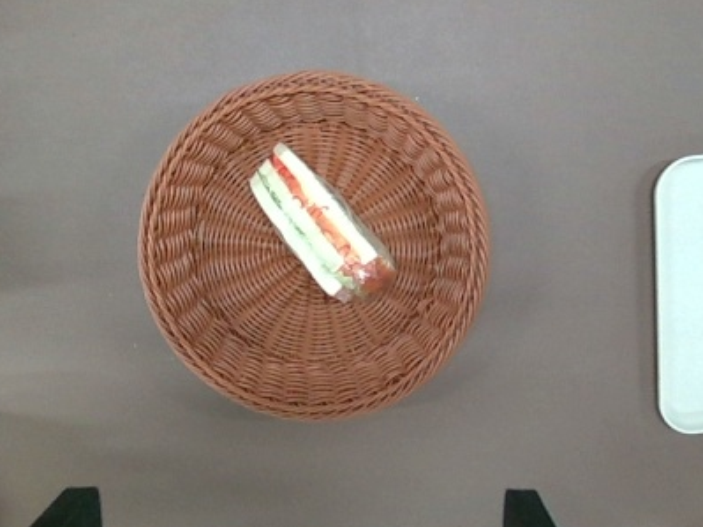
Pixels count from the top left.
Camera-to-sandwich at (321, 222) range? [inches] A rough figure will do.
=> 21
does the round reddish-brown wicker basket at (187, 254) exceed 10 inches in distance from the camera
Return a boolean.
=> true
Find the depth of point (196, 390). [inches] A rough figure will do.
=> 25
I want to know how far point (74, 60) is from the camera. [inches] A rough figure will do.
=> 24
Please report the distance between the lens and point (316, 192). [inches] A rough figure will do.
=> 21
